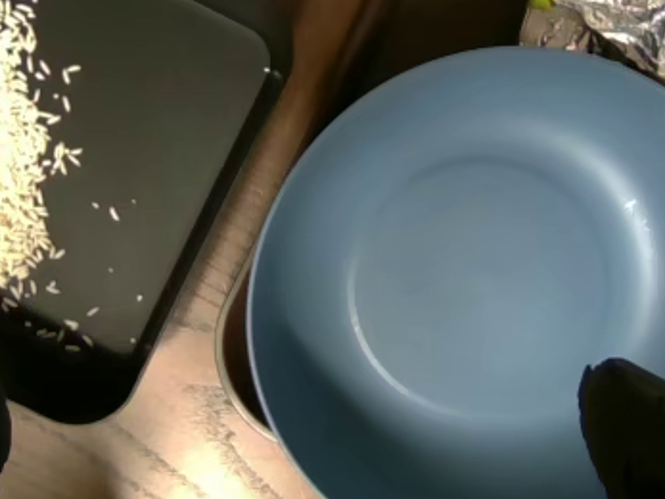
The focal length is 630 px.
Question: how far in front of the tool tip is the dark blue plate at pixel (518, 233), along the approach
Round it.
Answer: 0.17 m.

Question: Sideways and up-down adjustment to point the claw at the black tray at pixel (173, 33)? Round it.
Answer: 0.05 m to the left / 0.01 m up.

Question: Looking down from my wrist, is the dark blue plate at pixel (518, 233) off to my left? Return a boolean.
Answer: False

